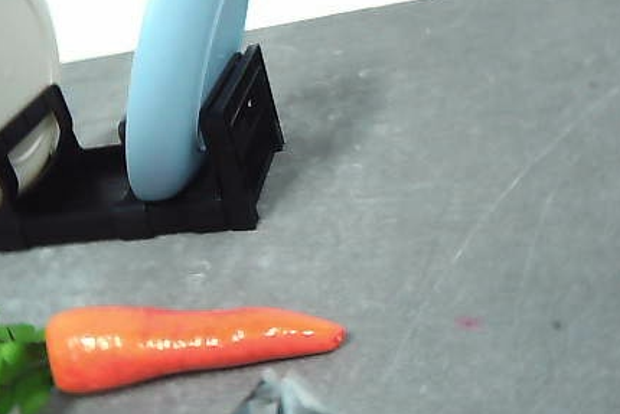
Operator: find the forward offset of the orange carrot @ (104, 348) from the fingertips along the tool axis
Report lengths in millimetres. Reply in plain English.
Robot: The gripper's remaining advance to be level with the orange carrot @ (104, 348) is 153 millimetres.
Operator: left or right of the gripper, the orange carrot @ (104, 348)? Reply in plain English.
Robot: For alignment with the orange carrot @ (104, 348), the direction of travel is left.
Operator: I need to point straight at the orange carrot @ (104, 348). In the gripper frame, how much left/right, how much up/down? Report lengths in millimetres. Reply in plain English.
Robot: To center the orange carrot @ (104, 348) on the tool axis, the gripper moves 82 millimetres to the left and 72 millimetres down.
